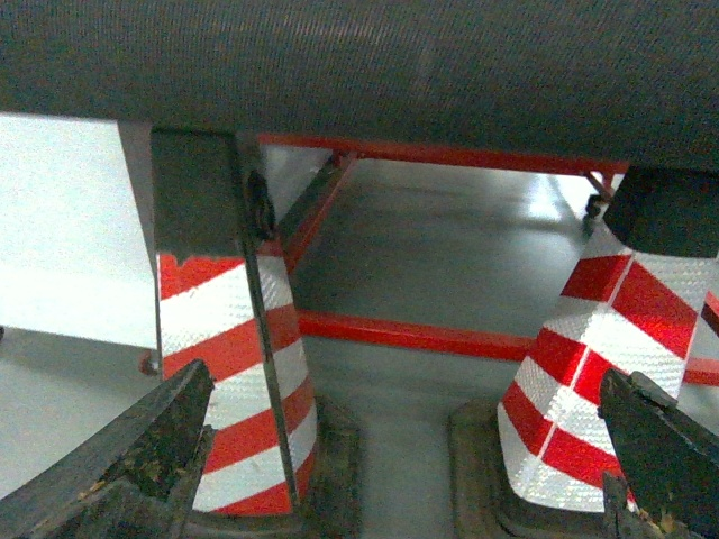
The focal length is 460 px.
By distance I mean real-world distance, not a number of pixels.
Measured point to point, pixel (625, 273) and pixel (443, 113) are 470 mm apart.
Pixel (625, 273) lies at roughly 538 mm from the camera.
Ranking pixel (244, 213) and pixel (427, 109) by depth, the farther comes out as pixel (244, 213).
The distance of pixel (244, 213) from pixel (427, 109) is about 348 mm.
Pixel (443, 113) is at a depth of 161 mm.
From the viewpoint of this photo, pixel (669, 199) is 499 mm away.
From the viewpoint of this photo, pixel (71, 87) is 179 mm away.
